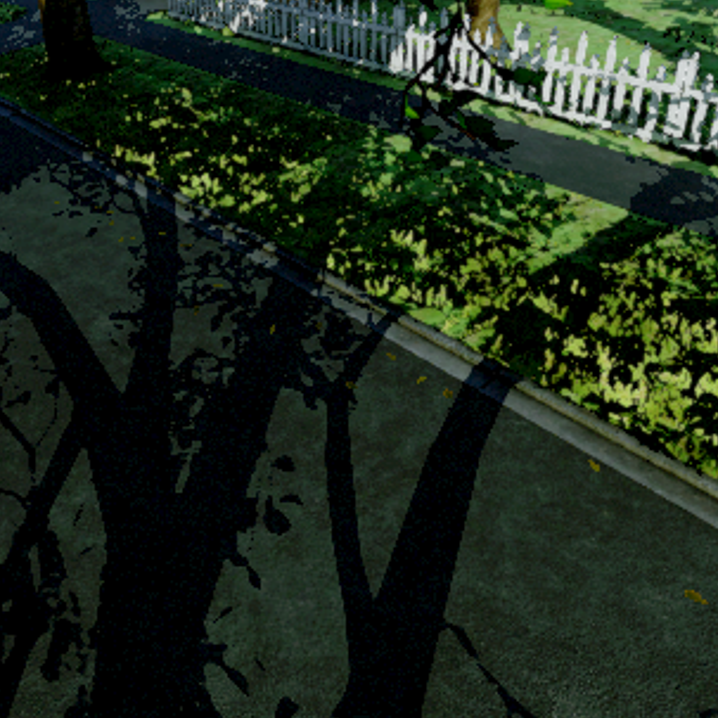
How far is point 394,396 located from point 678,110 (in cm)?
531

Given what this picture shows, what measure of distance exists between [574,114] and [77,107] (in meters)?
6.96

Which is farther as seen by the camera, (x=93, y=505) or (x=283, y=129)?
(x=283, y=129)

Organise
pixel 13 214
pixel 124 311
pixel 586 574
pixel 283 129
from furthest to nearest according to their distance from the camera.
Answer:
pixel 283 129
pixel 13 214
pixel 124 311
pixel 586 574

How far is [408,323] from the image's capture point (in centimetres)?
649

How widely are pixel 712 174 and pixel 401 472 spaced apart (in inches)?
216

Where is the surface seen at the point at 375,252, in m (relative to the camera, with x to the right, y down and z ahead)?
(0.14, -1.06, 7.39)

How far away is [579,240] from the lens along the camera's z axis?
7478 mm

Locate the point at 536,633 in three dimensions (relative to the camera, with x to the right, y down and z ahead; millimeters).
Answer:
(878, 1379, 4488)

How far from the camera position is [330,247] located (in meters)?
7.47

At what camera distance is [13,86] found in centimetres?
1113

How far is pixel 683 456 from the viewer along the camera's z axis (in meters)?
5.47

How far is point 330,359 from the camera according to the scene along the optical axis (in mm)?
6160

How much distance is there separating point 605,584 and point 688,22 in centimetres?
1136

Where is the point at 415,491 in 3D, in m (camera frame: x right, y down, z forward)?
(0.32, 0.80, 5.17)

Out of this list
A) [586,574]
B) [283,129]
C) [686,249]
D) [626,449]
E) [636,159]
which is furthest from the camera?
[283,129]

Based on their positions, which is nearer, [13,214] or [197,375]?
[197,375]

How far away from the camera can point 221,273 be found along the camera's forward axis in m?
7.09

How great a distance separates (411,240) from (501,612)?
3790 mm

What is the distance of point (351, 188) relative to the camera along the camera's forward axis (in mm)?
8333

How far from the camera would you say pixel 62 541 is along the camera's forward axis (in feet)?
15.4

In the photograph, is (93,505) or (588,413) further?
(588,413)

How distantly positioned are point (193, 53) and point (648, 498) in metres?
10.3
